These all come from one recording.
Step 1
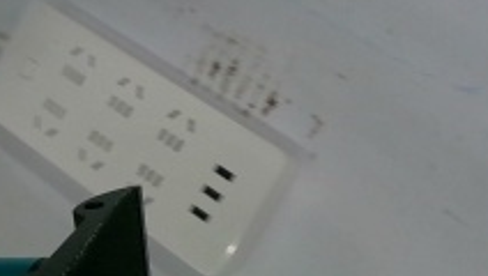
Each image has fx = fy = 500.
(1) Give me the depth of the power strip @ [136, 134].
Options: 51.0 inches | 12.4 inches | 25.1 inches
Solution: 12.4 inches
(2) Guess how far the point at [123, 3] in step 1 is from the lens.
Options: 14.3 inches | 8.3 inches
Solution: 14.3 inches
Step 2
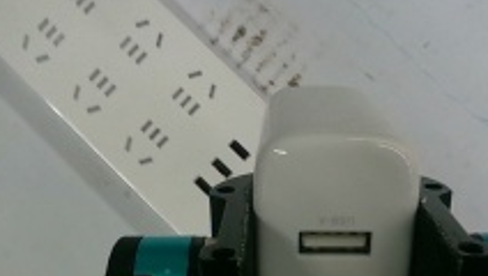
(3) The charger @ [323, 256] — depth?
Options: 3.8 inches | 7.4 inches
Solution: 3.8 inches
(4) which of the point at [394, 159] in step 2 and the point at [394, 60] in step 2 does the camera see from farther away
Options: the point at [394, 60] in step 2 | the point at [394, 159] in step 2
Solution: the point at [394, 60] in step 2
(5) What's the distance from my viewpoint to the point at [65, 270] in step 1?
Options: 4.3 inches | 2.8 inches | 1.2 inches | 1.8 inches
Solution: 2.8 inches
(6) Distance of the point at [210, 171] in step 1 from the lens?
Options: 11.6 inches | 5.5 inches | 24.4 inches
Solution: 11.6 inches
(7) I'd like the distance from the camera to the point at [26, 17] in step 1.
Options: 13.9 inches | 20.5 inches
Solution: 13.9 inches
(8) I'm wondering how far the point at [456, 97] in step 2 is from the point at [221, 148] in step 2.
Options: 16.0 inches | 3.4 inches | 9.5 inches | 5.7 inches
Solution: 5.7 inches
